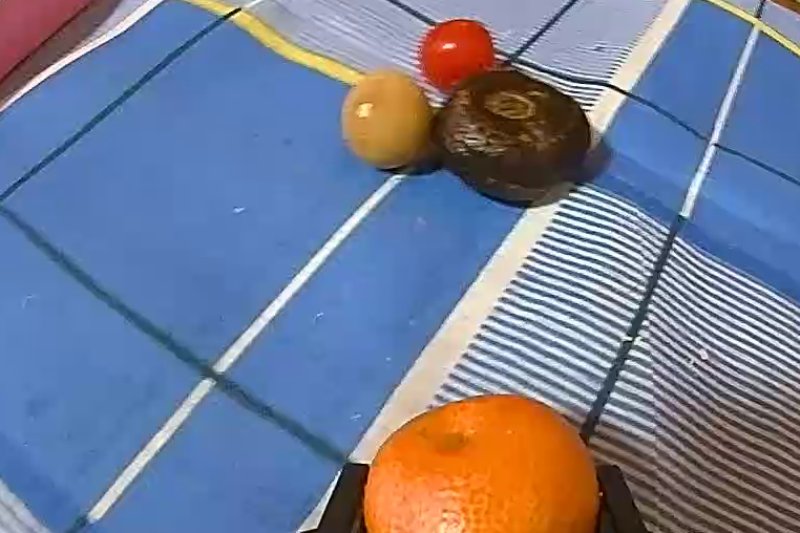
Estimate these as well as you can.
* **width (the dark brown fruit @ 507,133) (m):** 0.042
* **the small yellow-green fruit @ 385,109 width (m):** 0.025
* **the small yellow-green fruit @ 385,109 ↔ the dark brown fruit @ 507,133 distance (m):** 0.034
